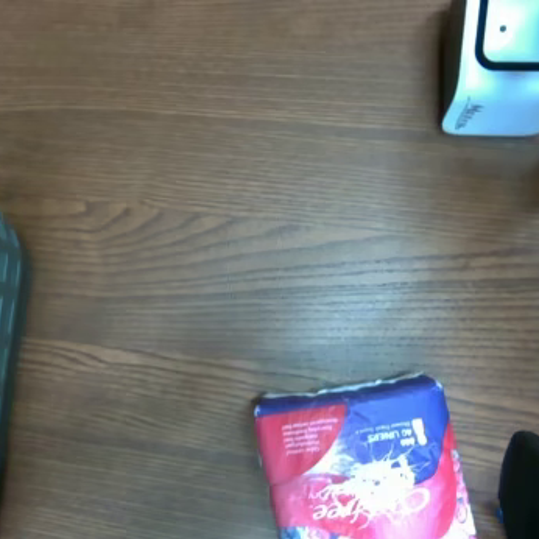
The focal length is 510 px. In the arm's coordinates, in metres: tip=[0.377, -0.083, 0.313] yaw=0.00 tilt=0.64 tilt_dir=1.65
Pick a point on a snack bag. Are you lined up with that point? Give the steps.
Snack bag: pixel (359, 454)
Where the gripper would land if lowered straight down: (249, 392)
Error right in the picture: about 0.076 m
Error up in the picture: about -0.038 m
Picture right, in the arm's axes = (cos(yaw), sin(yaw)) = (cos(0.00), sin(0.00)) = (1.000, 0.000)
Picture up, in the arm's axes = (-sin(yaw), cos(yaw)) = (0.000, 1.000)
Move = error right * picture right + error up * picture up = 0.076 * (1.000, 0.000) + (-0.038) * (0.000, 1.000) = (0.076, -0.038) m
Target = tip + move = (0.377, -0.083) + (0.076, -0.038) = (0.453, -0.121) m
Distance to move = sqrt(0.076^2 + (-0.038)^2) = 0.085 m
Lined up (within 0.02 m)? 0.085 >= 0.02, so no
